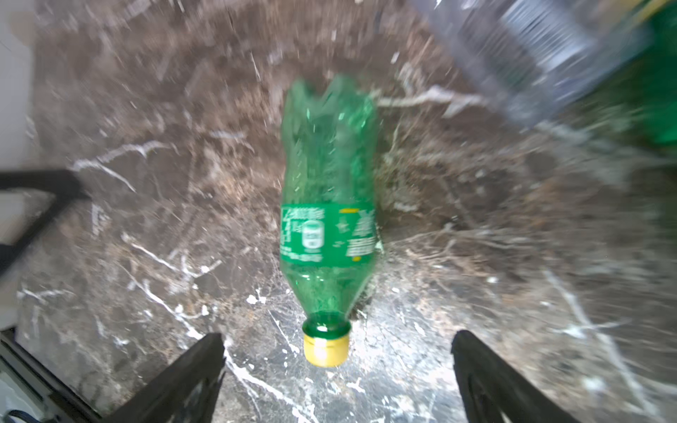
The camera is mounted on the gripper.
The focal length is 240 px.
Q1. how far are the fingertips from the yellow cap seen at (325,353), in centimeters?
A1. 5.5

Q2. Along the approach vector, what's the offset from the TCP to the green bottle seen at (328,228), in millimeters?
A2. 47

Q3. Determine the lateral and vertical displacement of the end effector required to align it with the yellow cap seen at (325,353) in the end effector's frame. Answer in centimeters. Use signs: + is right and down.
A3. -0.6, 4.7

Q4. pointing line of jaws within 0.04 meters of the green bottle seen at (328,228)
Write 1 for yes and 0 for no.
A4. 1

